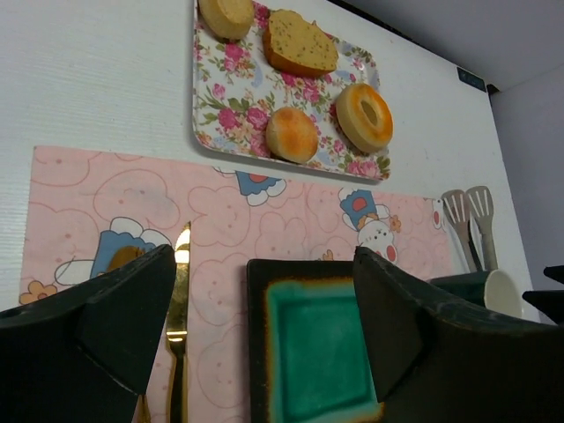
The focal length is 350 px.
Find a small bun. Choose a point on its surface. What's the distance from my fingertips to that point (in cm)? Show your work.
Where the fingertips would meet: pixel (262, 253), depth: about 14.9 cm
Small bun: pixel (291, 131), depth: about 39.0 cm
Forward = object depth - fingertip depth = 39.0 - 14.9 = 24.1 cm
Right of the fingertips: about 2.3 cm
Down from the fingertips: about -11.0 cm
Distance = sqrt(forward^2 + right^2 + down^2) = sqrt(24.1^2 + 2.3^2 + (-11.0)^2) = 26.6 cm
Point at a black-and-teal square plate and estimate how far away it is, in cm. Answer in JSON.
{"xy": [310, 367], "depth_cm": 37.1}
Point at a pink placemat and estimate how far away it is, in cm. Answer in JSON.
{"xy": [99, 204], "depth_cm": 30.5}
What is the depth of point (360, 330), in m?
0.417
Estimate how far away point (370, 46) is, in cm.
57.4
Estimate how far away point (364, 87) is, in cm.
47.2
